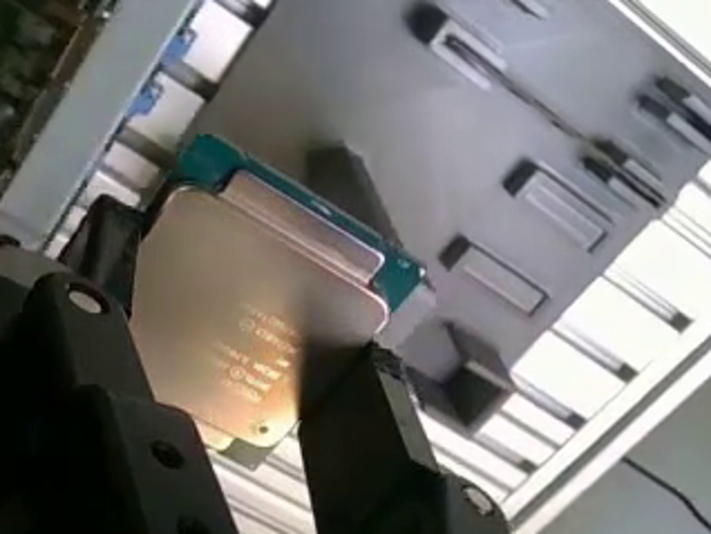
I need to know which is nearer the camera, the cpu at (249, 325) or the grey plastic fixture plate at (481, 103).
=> the cpu
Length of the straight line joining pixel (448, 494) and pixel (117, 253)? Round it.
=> 2 inches
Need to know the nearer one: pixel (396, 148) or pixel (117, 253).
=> pixel (117, 253)
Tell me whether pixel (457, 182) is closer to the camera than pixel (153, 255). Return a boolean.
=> false
